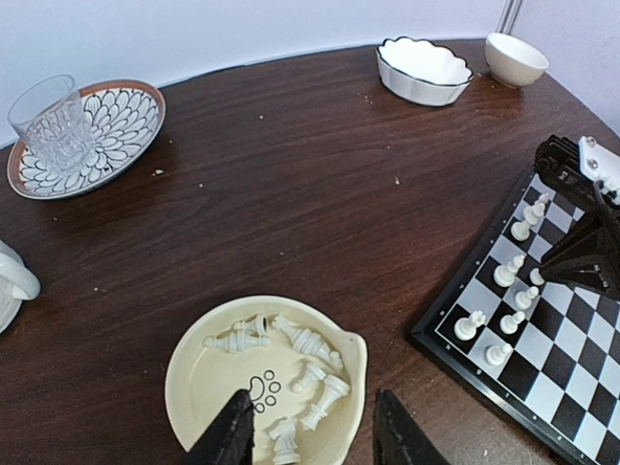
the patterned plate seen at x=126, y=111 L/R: Left.
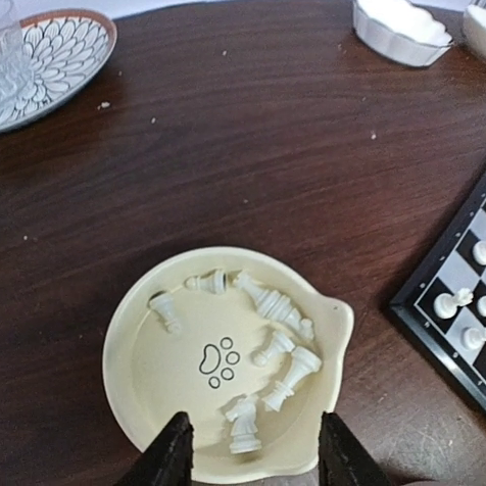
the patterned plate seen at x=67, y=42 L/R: Left.
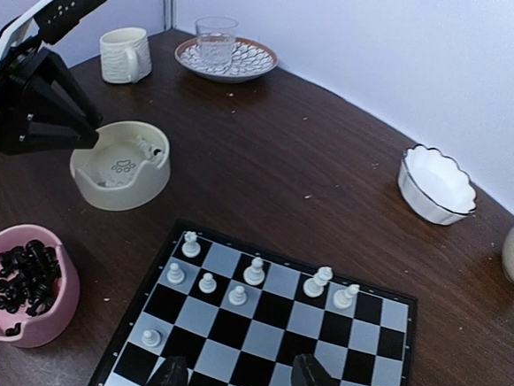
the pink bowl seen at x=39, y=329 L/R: Left.
